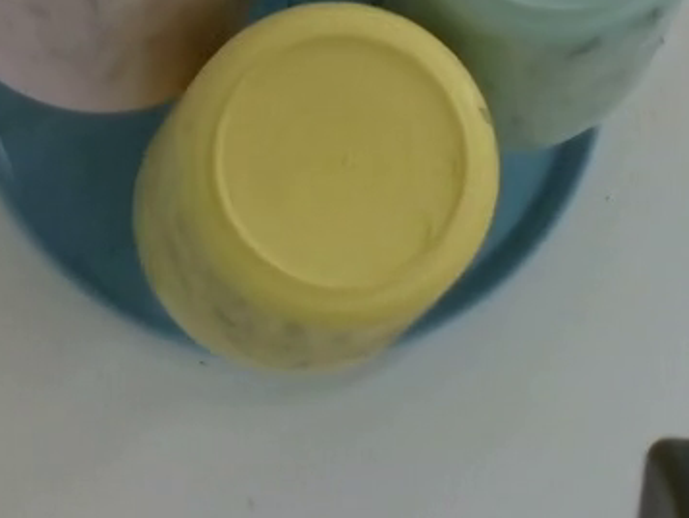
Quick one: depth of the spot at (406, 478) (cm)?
35.8 cm
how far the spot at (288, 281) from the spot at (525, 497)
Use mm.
179 mm
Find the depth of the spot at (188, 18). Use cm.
24.0 cm
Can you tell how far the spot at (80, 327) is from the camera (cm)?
35.1 cm
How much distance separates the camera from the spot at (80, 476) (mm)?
347 mm
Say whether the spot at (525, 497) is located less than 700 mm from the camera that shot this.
yep
